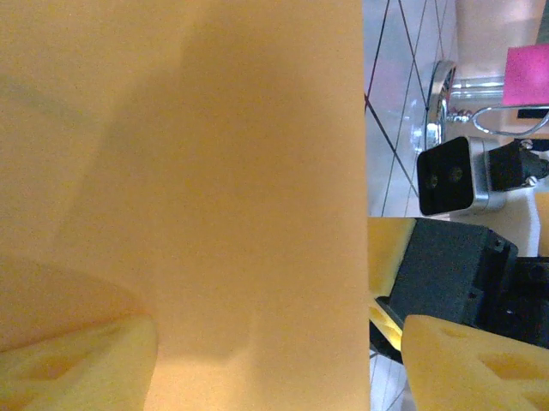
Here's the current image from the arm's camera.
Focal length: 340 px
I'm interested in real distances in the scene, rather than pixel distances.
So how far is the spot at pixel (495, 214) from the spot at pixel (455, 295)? The real-world distance between the spot at pixel (495, 214) and the spot at pixel (455, 295) is approximately 79 mm.
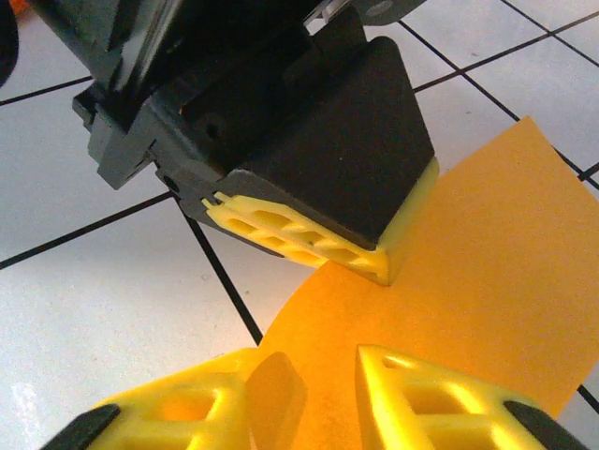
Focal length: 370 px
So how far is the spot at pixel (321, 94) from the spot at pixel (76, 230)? The real-world distance between the spot at pixel (321, 94) and the spot at pixel (76, 230) is approximately 138 mm.
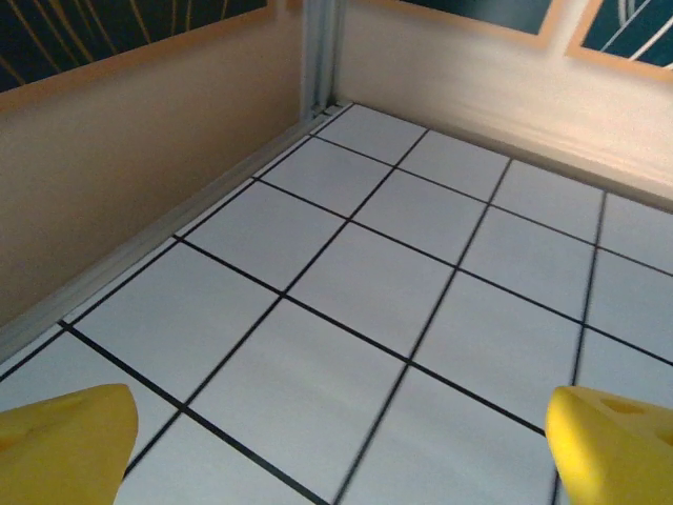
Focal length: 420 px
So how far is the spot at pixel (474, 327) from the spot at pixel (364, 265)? The real-world distance between the spot at pixel (474, 327) and the spot at pixel (364, 265) is approximately 94 mm.
